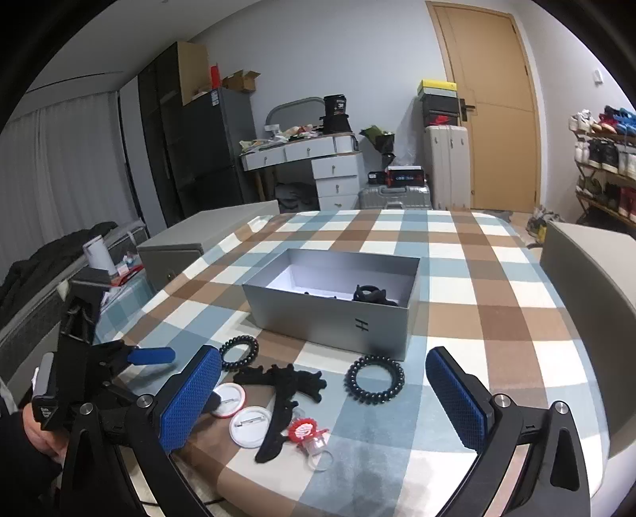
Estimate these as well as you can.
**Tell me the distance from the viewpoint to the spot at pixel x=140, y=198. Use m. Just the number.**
2.367

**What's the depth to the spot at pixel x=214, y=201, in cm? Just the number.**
208.2

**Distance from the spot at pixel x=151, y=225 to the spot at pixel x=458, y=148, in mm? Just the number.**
3377

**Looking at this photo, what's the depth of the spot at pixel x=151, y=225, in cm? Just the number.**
254.6

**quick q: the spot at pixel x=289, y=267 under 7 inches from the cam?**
no

